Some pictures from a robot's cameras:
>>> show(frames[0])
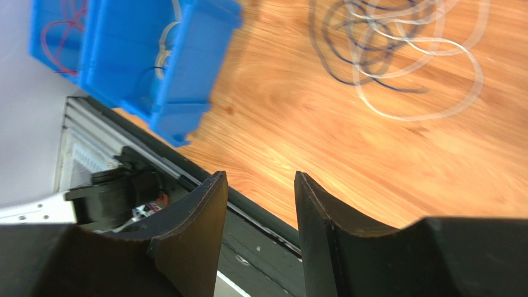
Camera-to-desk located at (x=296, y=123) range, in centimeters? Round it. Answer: That's 38 centimeters.
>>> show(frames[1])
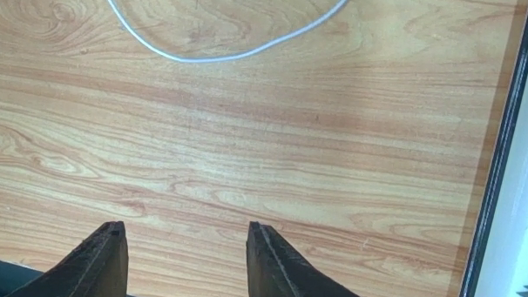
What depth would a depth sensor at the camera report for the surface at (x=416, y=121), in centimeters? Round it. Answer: It's 29 centimeters away.
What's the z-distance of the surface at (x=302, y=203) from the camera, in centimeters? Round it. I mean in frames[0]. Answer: Close to 11 centimeters.
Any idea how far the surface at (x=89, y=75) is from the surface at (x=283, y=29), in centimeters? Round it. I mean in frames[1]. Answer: ~12 centimeters
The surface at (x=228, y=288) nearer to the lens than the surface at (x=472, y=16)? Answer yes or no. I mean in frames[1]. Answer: no
